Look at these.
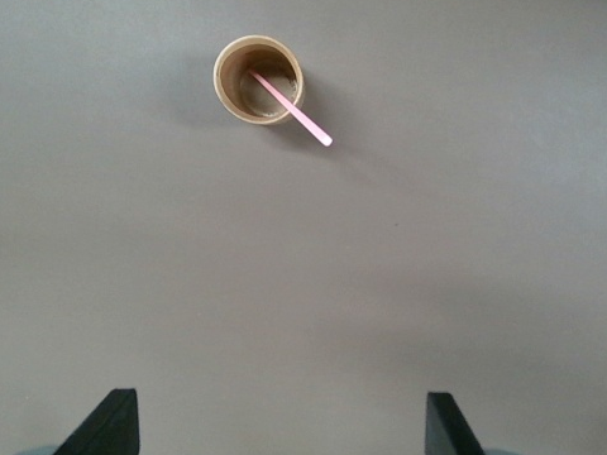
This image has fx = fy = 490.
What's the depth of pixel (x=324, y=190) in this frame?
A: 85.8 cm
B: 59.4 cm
B

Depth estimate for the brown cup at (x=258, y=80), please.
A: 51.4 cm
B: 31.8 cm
A

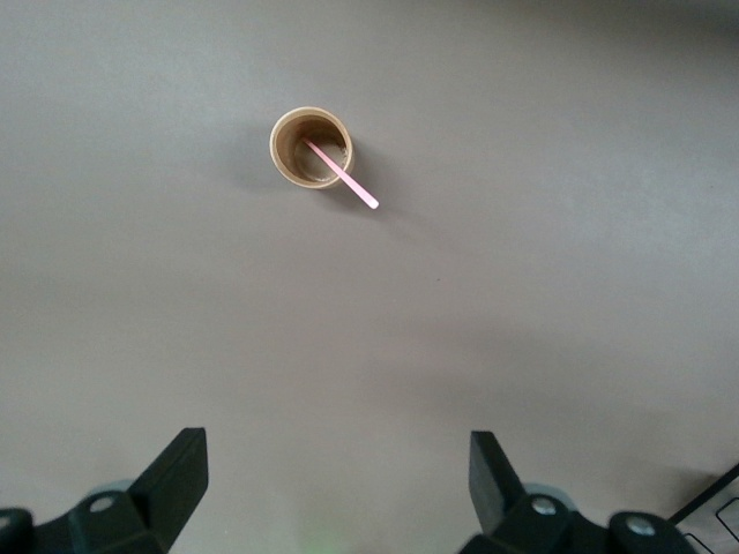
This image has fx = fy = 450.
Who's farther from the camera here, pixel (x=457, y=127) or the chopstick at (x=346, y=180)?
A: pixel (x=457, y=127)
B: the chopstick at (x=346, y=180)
A

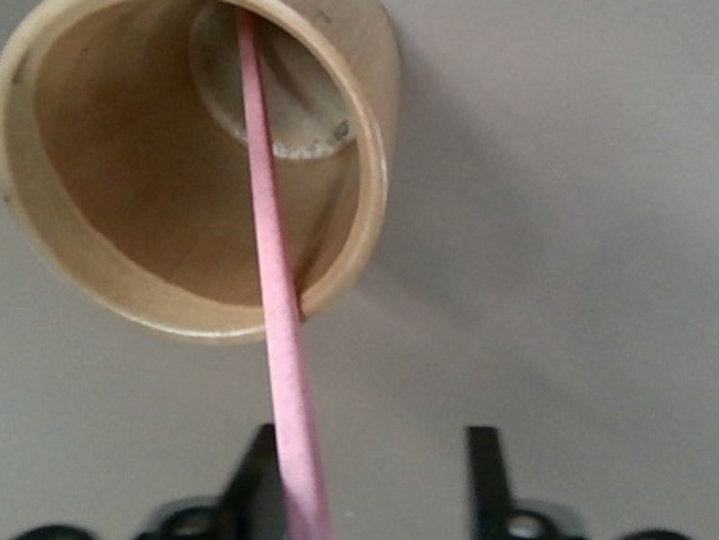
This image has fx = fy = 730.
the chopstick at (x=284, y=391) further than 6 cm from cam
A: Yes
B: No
A

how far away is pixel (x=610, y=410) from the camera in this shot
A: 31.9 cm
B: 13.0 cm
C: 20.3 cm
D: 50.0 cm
A

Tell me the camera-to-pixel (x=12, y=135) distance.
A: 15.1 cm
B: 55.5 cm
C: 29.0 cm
A

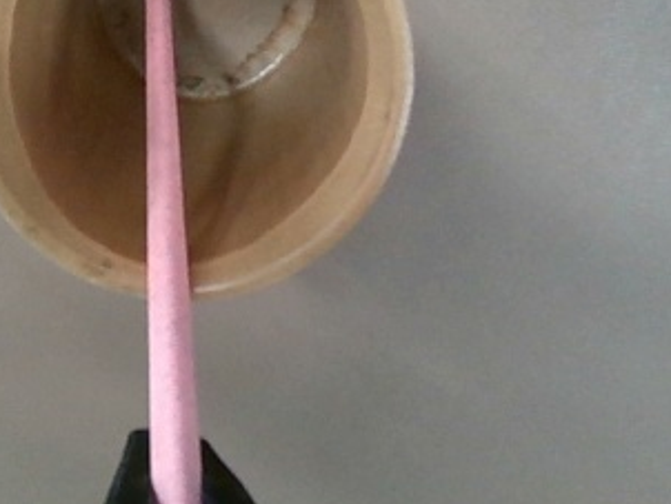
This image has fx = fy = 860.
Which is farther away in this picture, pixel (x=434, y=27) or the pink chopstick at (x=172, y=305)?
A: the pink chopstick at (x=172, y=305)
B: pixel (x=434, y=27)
B

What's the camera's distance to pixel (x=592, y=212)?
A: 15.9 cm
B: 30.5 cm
B

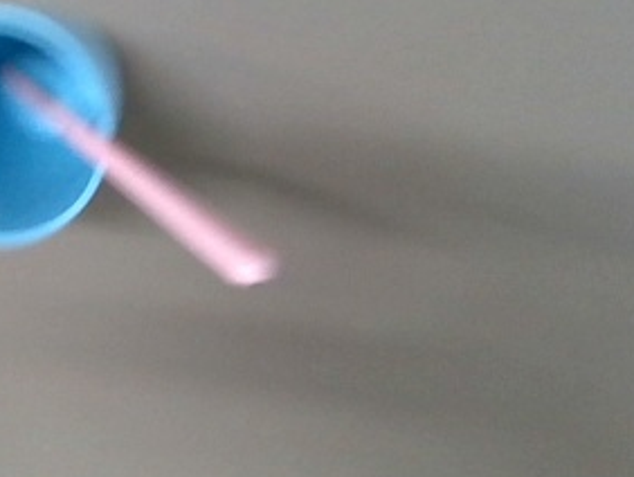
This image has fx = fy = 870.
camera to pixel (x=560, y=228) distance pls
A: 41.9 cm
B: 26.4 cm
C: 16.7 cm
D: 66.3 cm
A

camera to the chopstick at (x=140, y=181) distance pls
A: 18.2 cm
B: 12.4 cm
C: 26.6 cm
C

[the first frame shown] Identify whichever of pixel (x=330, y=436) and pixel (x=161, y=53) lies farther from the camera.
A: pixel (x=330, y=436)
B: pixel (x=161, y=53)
A

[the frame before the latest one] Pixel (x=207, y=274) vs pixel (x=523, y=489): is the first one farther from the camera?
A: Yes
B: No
B

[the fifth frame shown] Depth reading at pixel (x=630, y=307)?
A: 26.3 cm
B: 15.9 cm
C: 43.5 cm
C

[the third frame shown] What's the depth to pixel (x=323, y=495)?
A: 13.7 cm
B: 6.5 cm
A

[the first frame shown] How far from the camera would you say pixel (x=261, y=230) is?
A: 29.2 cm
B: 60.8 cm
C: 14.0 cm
B

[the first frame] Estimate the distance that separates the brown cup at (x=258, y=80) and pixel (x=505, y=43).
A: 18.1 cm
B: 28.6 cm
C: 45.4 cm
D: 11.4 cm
B

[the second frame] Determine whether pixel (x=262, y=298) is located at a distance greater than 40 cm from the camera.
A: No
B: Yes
B

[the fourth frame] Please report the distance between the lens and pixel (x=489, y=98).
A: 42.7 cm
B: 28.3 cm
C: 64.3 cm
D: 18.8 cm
B

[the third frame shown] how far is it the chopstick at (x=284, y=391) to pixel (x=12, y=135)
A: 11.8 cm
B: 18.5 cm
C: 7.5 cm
C

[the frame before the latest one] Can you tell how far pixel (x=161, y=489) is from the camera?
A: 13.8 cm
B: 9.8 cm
A

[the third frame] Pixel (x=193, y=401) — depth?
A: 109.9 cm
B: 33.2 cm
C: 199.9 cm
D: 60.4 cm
B

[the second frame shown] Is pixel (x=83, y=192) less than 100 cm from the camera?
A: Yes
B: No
A

